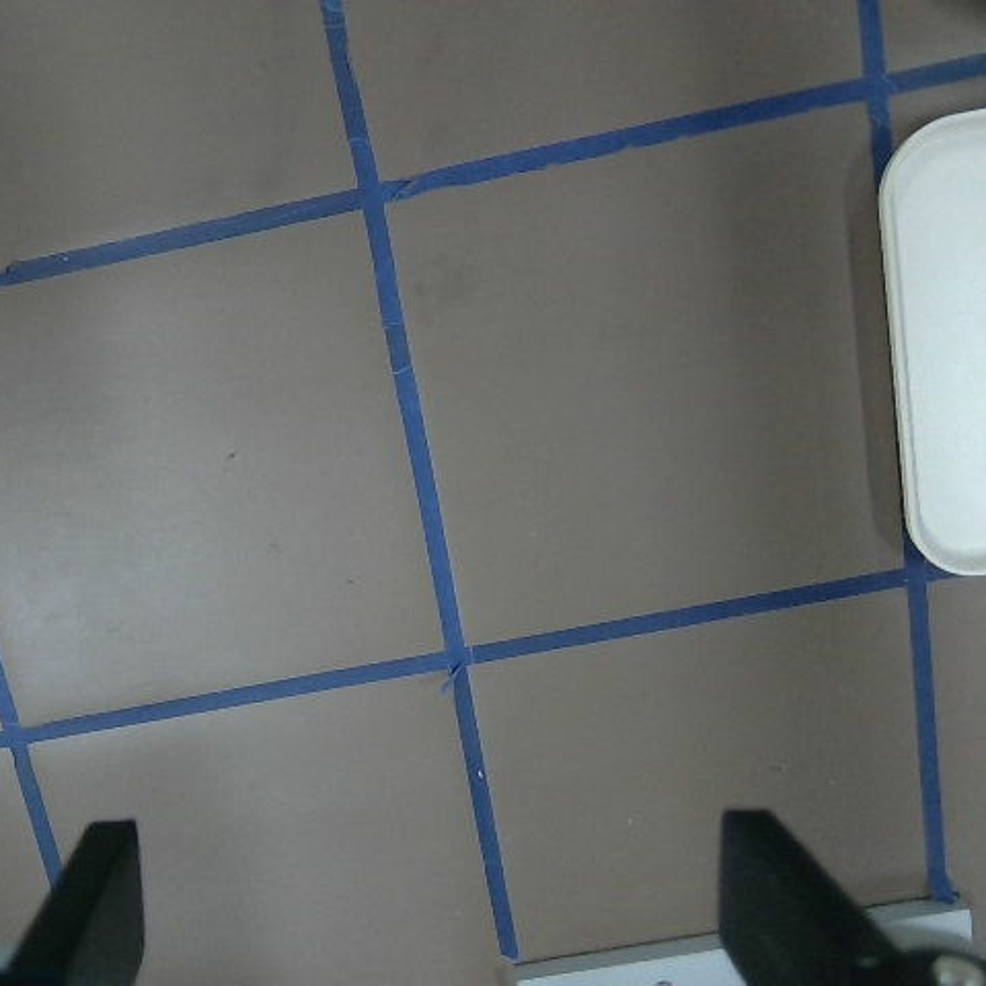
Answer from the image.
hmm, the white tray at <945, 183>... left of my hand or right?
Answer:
right
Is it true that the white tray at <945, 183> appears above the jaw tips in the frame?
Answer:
yes
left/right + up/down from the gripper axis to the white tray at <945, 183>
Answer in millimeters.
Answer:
right: 265, then up: 177
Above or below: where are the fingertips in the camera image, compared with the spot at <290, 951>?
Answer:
above
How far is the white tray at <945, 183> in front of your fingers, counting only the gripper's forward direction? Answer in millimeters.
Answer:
300
